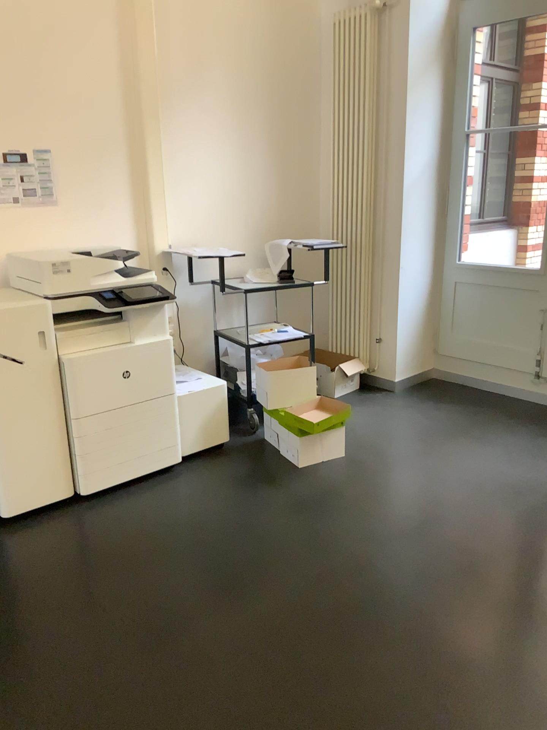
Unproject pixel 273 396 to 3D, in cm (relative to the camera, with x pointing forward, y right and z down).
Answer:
(344, 1, 22)

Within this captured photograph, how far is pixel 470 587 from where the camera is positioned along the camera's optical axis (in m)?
2.28

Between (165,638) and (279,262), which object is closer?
(165,638)

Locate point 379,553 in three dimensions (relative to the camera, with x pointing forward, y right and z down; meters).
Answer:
(2.51, 0.44, 0.81)

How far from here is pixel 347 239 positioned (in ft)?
15.0

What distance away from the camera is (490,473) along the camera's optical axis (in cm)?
317

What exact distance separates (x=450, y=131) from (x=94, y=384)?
9.96ft

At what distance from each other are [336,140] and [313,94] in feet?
1.24

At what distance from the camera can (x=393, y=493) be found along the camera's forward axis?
2998mm

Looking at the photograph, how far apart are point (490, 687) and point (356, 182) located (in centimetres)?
339

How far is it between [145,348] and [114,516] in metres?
0.82

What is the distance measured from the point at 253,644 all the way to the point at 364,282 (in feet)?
9.72

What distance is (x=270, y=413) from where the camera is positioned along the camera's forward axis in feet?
11.4

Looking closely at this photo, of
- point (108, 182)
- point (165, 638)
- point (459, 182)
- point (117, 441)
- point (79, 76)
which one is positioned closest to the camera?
point (165, 638)

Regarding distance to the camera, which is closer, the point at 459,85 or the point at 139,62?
the point at 139,62

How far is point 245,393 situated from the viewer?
4.18 metres

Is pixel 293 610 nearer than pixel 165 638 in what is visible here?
No

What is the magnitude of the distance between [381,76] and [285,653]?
3.59m

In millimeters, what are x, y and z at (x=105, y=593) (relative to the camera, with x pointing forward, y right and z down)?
(2289, -630, 891)

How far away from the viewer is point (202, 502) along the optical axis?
295 centimetres

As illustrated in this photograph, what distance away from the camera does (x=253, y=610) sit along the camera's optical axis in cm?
218

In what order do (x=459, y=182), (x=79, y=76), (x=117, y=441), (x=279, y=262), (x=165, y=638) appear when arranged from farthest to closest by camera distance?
(x=459, y=182), (x=279, y=262), (x=79, y=76), (x=117, y=441), (x=165, y=638)

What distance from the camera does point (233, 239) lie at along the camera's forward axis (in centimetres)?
428
